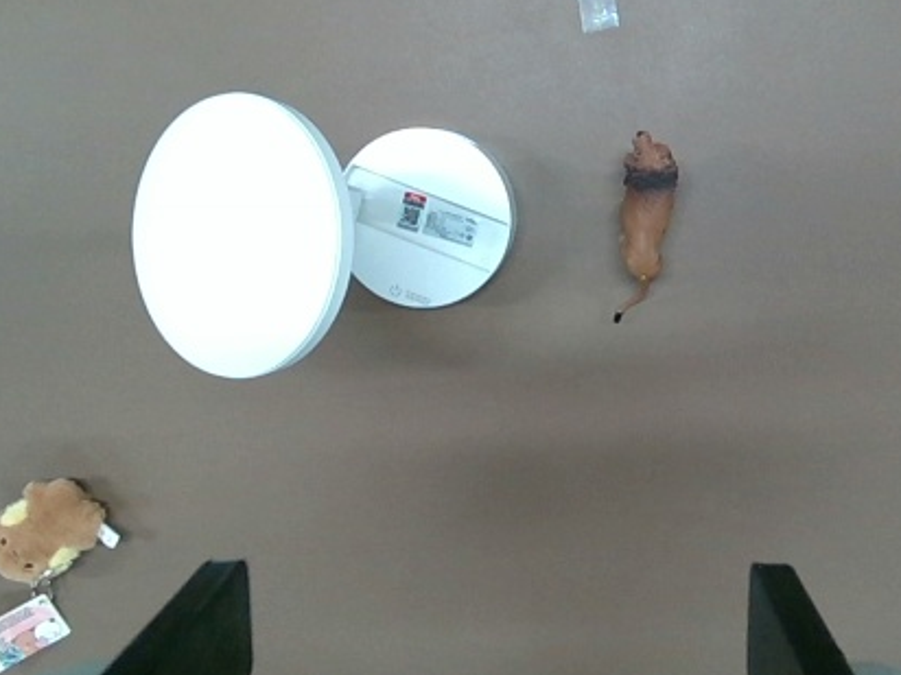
### Alignment to the lion statue, two components please: lateral and vertical.
1. right: 6.5 cm; up: 5.6 cm 2. left: 6.5 cm; up: 5.6 cm 3. left: 6.5 cm; down: 5.6 cm 4. right: 6.5 cm; down: 5.6 cm
1

### Along the approach vector, what's the offset from the TCP to the lion statue?
1. 68.1 cm 2. 36.3 cm
2

